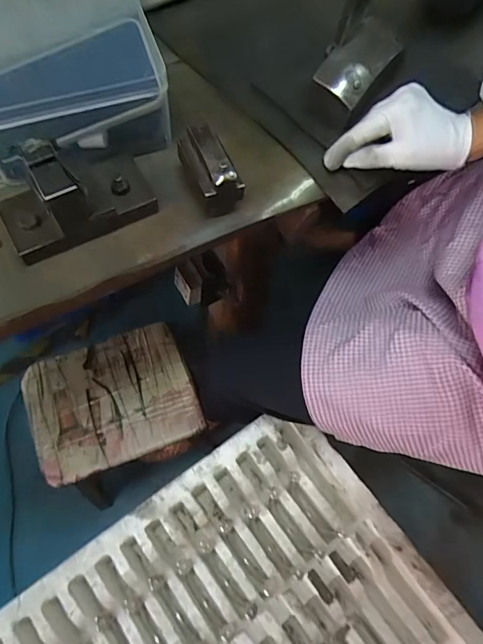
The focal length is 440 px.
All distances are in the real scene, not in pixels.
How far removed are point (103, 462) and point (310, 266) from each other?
19.90 inches

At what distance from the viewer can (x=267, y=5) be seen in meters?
0.61

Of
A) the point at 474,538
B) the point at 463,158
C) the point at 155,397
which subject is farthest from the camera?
the point at 474,538

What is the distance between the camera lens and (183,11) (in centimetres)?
55.4

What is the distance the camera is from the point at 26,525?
1203 millimetres

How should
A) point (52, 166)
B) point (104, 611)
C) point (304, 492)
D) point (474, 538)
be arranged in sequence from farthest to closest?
point (474, 538), point (304, 492), point (104, 611), point (52, 166)

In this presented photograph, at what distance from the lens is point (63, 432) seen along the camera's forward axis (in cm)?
72.4

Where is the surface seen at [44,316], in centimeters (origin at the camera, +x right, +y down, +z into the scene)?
(-17.6, -0.4, 39.2)

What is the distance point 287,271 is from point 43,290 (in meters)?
0.50

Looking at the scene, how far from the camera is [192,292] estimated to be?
2.407 feet

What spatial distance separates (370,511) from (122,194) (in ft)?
1.50

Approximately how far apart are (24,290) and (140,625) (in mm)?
416

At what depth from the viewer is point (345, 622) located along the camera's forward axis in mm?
497

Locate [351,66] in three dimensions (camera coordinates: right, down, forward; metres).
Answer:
(0.109, -0.253, 0.452)

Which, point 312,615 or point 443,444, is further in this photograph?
point 312,615

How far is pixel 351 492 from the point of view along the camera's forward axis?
54.3cm

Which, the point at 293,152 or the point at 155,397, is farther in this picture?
the point at 155,397

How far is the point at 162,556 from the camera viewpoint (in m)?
0.51

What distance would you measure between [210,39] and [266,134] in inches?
7.44

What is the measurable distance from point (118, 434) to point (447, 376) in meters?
0.52

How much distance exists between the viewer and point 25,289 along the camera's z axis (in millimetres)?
378

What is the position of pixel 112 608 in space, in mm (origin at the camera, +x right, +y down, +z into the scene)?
(-151, 334, 492)

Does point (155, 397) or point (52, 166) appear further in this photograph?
point (155, 397)
